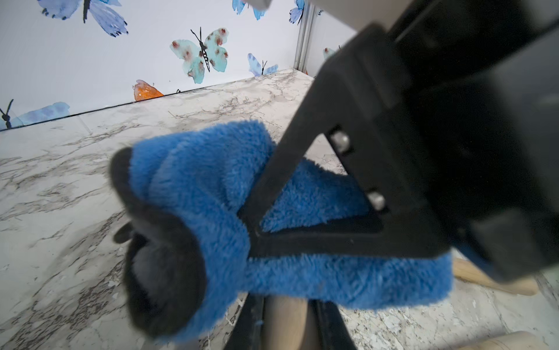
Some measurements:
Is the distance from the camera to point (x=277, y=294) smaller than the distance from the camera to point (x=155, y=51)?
Yes
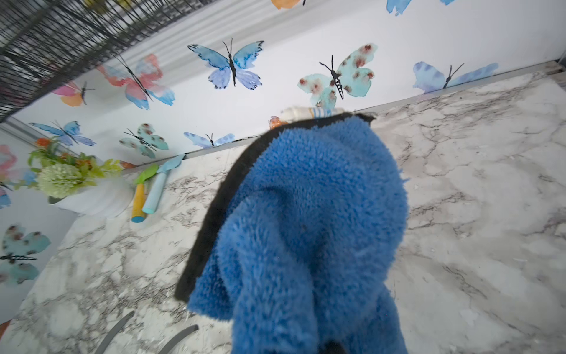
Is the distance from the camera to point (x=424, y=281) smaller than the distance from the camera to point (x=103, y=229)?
Yes
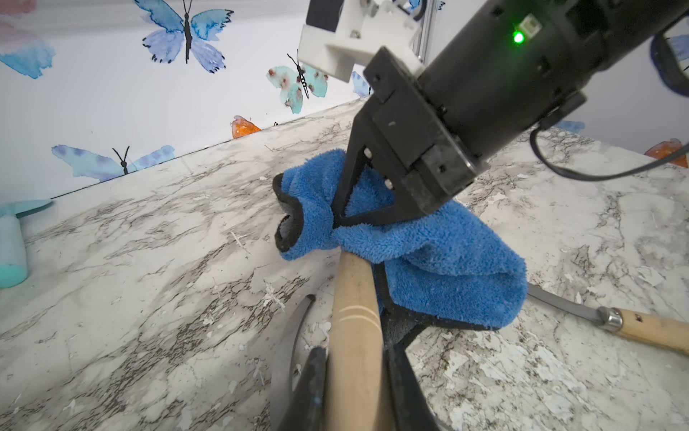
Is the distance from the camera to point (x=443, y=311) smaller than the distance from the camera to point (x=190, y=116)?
Yes
